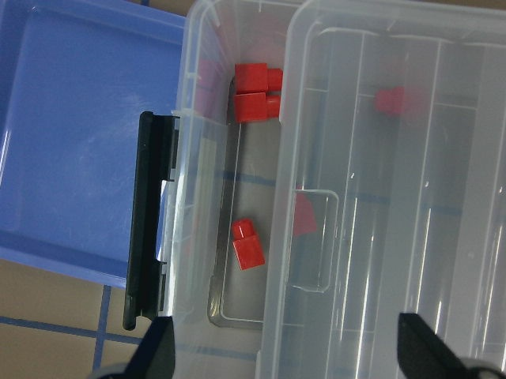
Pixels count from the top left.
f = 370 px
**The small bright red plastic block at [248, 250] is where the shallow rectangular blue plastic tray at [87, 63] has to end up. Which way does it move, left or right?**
Right.

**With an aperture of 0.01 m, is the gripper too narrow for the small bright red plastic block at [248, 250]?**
Yes.

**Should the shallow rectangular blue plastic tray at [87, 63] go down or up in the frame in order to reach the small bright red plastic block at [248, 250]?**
Down.

